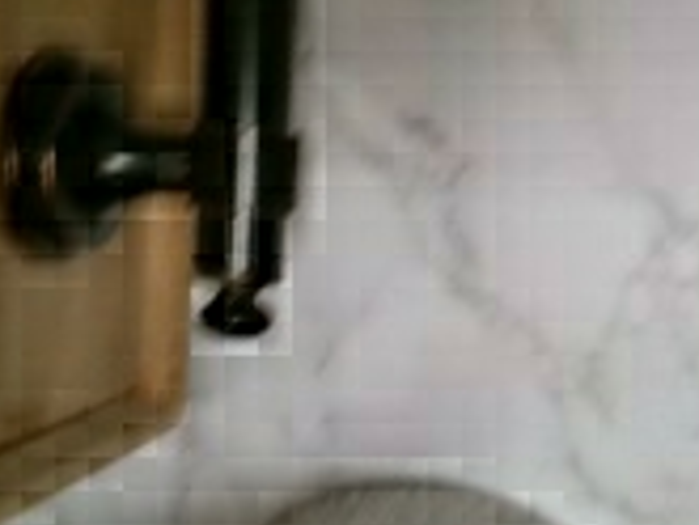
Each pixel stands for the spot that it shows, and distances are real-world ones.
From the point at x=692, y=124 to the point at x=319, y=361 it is 0.13 m.
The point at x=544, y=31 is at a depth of 0.36 m.
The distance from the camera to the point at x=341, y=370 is 0.38 m.
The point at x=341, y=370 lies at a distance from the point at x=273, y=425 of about 0.03 m.
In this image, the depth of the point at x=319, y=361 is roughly 0.39 m.
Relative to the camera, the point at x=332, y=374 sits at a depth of 0.38 m.
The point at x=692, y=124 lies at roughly 0.35 m from the camera.
